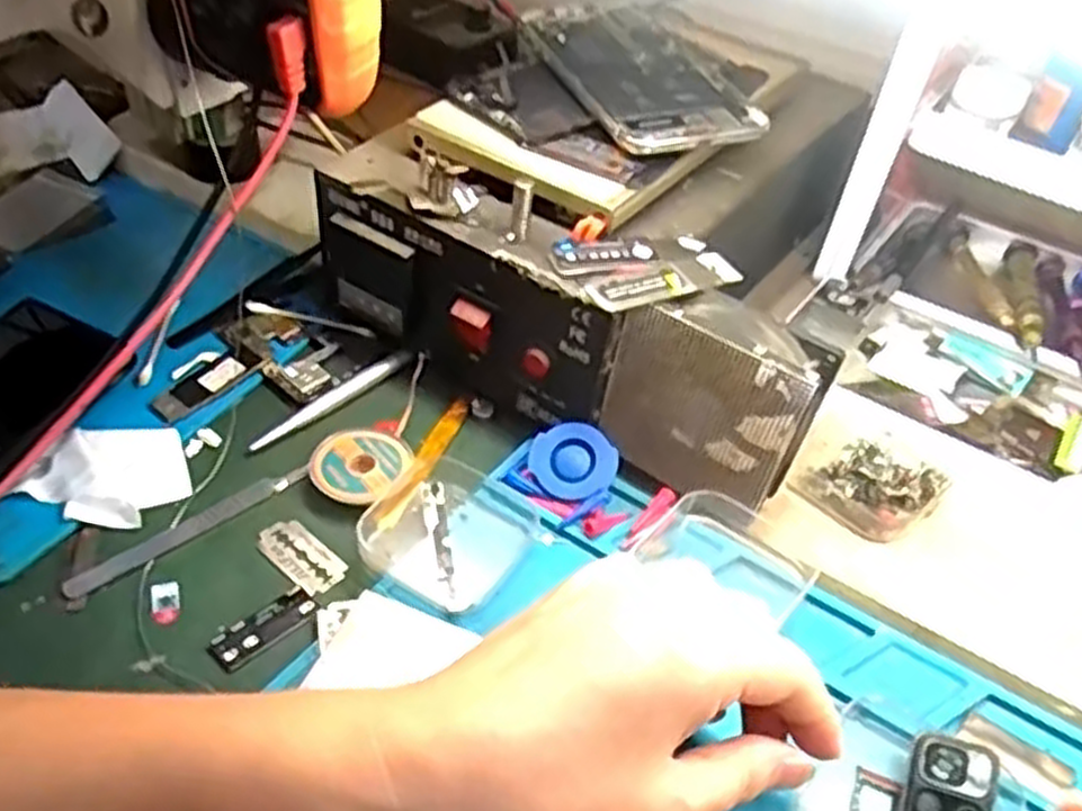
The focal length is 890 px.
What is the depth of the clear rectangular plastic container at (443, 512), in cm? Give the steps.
Endpoints: (374, 504), (483, 603)
Real size ≈ 6.3 cm
Apparent size = sqrt((483 - 374)^2 + (603 - 504)^2) = 147 px
Distance = focal length * real size / apparent size = 890 * 6.3 / 147 = 38.1 cm
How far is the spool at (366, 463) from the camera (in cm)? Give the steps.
Endpoints: (306, 463), (412, 463)
Real size ≈ 4.8 cm
Apparent size = 412 - 306 = 106 px
Distance = focal length * real size / apparent size = 890 * 4.8 / 106 = 40.3 cm
